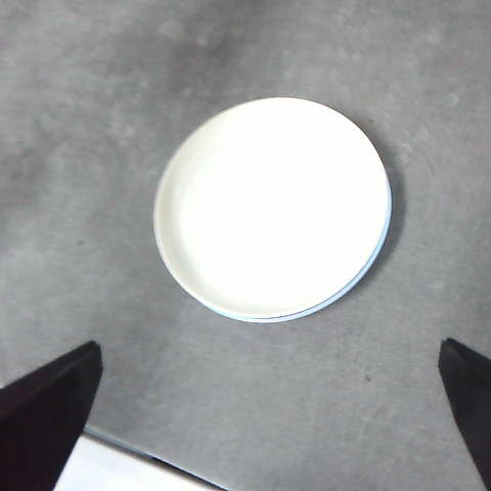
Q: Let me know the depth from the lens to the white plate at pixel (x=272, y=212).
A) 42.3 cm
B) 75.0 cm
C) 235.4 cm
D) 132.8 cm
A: A
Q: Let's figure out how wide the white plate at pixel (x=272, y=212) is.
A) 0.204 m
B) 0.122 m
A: A
